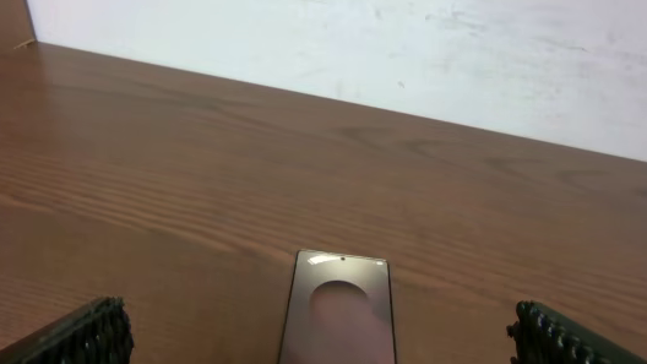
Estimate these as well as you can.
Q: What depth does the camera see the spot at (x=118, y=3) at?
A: Looks like 565 millimeters.
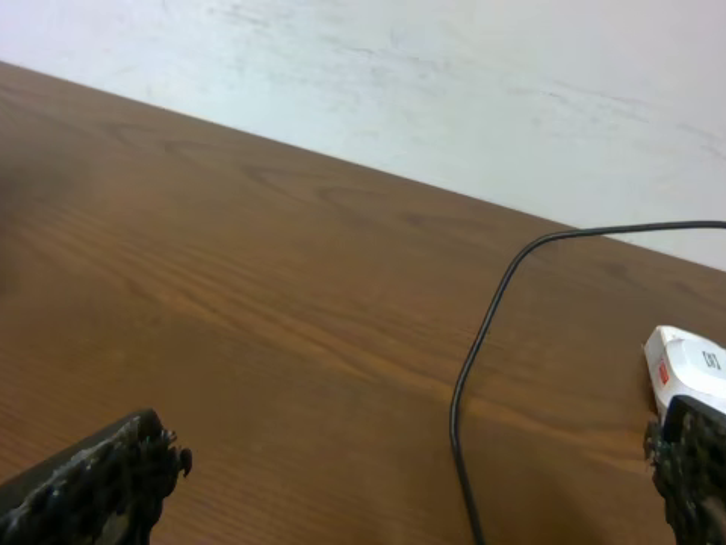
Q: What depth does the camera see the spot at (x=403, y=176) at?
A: Looks like 629 millimeters.
